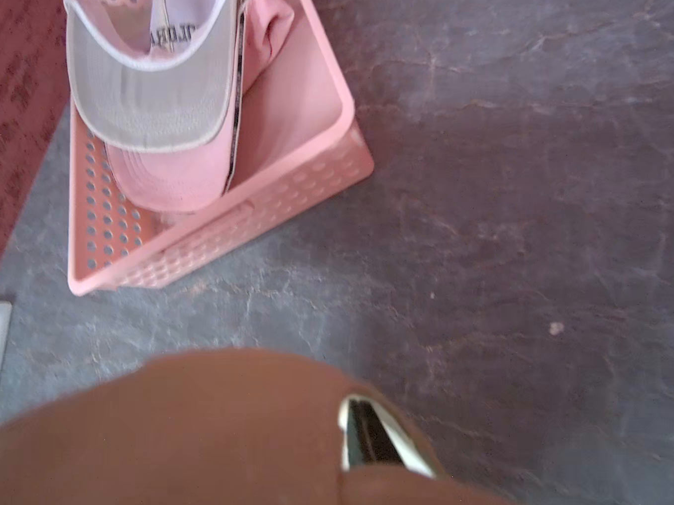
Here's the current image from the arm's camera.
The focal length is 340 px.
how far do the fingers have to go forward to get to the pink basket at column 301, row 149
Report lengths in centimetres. About 13.2cm.
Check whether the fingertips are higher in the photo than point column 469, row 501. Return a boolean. True.
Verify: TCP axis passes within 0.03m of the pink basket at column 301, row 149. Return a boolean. False
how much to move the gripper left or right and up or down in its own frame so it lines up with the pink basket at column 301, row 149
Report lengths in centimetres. Left 0.3cm / up 4.1cm.
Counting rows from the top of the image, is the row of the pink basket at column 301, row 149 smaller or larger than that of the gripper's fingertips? Smaller.
